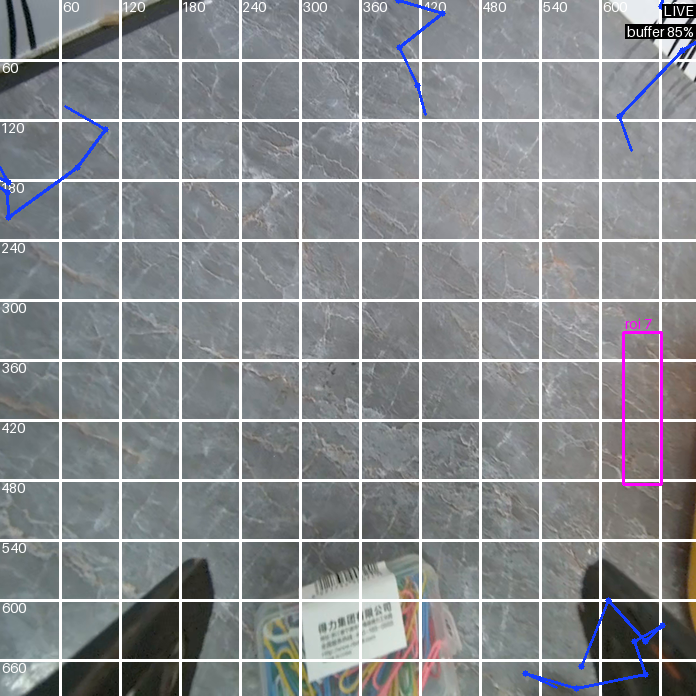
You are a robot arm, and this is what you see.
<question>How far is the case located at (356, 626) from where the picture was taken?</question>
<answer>5.6 inches</answer>
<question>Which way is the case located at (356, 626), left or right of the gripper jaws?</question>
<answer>left</answer>
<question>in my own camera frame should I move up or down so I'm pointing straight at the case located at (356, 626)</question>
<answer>down</answer>
